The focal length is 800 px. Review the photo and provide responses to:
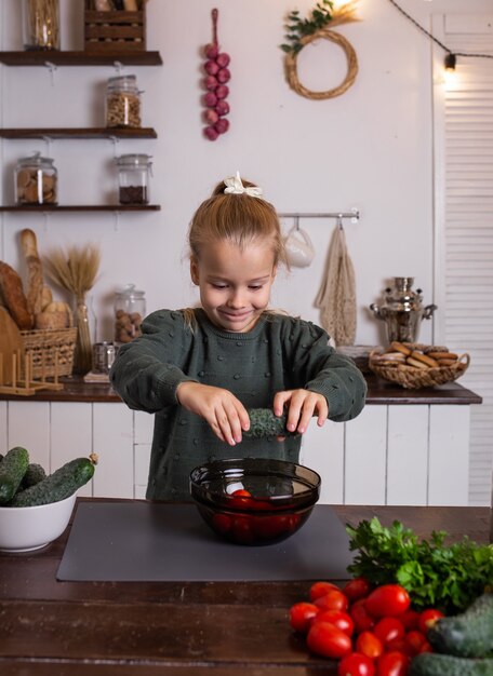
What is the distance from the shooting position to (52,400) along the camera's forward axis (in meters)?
2.41

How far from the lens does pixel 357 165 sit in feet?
9.50

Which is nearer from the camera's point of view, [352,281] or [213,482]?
[213,482]

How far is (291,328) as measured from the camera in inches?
64.2

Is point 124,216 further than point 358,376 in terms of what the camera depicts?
Yes

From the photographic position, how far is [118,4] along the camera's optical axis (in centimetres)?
271

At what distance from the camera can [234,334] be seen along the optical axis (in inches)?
62.6

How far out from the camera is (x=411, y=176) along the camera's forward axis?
2896 mm

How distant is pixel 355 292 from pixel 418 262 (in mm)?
264

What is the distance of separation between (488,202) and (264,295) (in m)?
1.75

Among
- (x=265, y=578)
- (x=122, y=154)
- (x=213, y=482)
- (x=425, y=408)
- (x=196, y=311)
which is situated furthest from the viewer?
(x=122, y=154)

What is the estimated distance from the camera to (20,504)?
112cm

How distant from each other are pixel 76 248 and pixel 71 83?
588mm

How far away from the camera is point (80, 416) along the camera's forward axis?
243cm

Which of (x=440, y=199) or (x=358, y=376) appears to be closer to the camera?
(x=358, y=376)

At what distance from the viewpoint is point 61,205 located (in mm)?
2861

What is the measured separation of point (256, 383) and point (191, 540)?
0.48m

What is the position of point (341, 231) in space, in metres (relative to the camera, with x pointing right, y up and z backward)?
(0.34, 0.38, -2.89)

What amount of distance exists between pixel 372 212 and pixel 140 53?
98 centimetres

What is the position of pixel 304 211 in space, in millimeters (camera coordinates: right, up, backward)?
(210, 461, -2900)

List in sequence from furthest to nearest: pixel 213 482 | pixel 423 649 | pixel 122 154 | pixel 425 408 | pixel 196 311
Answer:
1. pixel 122 154
2. pixel 425 408
3. pixel 196 311
4. pixel 213 482
5. pixel 423 649

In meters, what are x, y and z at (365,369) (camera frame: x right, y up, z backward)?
(0.41, -0.11, -2.72)

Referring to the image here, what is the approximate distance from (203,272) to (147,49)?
1694 millimetres
